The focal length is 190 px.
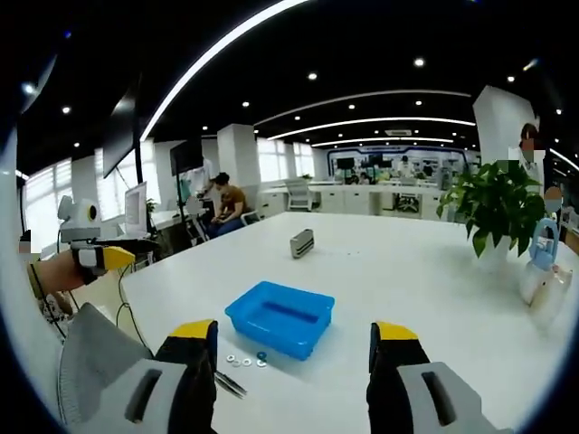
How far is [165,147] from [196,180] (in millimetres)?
2489

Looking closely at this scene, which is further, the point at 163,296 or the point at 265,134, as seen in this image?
the point at 265,134

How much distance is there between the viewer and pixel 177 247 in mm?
2427

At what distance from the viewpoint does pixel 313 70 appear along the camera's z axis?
2.189 metres

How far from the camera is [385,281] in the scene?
1.406ft

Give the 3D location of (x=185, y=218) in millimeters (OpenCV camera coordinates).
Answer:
(-1274, -153, 2043)

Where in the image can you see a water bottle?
(543, 262)

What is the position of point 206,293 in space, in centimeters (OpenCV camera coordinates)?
(-22.6, 16.5, 45.2)

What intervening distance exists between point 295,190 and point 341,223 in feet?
7.529

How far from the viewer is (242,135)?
3804mm

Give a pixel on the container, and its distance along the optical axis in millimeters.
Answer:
(271,337), 259 millimeters

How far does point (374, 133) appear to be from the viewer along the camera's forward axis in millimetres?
5043

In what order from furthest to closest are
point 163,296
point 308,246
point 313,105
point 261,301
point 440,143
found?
point 440,143 > point 313,105 > point 308,246 > point 163,296 > point 261,301

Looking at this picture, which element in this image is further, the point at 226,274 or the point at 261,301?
the point at 226,274

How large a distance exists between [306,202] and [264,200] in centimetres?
101.5

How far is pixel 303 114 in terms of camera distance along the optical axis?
4115mm

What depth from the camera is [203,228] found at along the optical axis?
2255mm

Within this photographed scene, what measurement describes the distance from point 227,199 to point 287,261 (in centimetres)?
182.0

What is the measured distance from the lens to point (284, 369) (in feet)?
0.769
